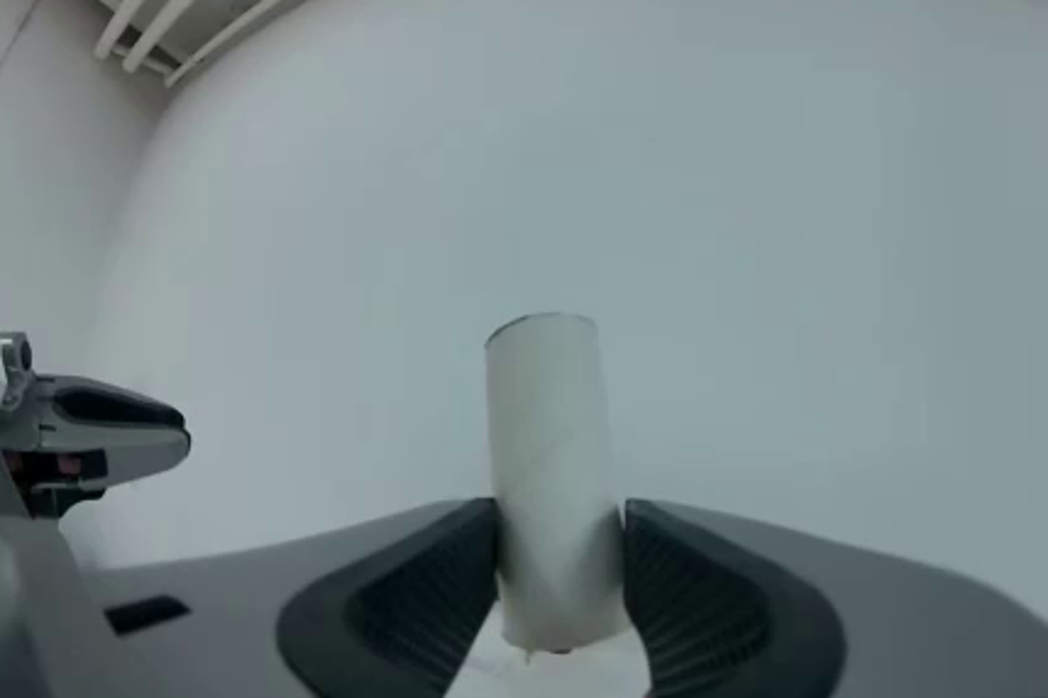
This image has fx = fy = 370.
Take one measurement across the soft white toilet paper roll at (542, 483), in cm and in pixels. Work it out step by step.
Actual span ≈ 3.7 cm
Edge pixels: (495, 487), (612, 478)
Span in pixels = √((612 - 495)² + (487 - 478)²) = 117 px
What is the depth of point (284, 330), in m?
0.51
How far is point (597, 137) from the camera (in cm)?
44.9
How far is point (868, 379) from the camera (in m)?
0.31
